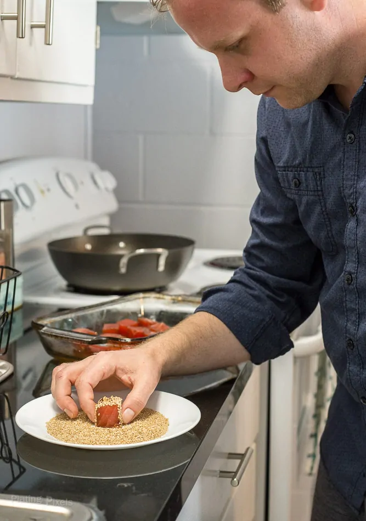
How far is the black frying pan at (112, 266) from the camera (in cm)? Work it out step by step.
Endpoints: (48, 251), (192, 253)
True size: about 32.6 cm
Apparent size = sqrt((192 - 48)^2 + (253 - 251)^2) = 144 px
Focal length: about 740 px
Depth = focal length * true size / apparent size = 740 * 32.6 / 144 = 167.5 cm
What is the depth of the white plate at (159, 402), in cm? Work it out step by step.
Endpoints: (16, 423), (200, 419)
True size: about 24.8 cm
Apparent size = sqrt((200 - 16)^2 + (423 - 419)^2) = 184 px
Depth = focal length * true size / apparent size = 740 * 24.8 / 184 = 99.7 cm
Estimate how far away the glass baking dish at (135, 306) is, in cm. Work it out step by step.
Endpoints: (41, 341), (199, 302)
True size: about 30.0 cm
Apparent size = sqrt((199 - 41)^2 + (341 - 302)^2) = 163 px
Depth = focal length * true size / apparent size = 740 * 30.0 / 163 = 136.2 cm
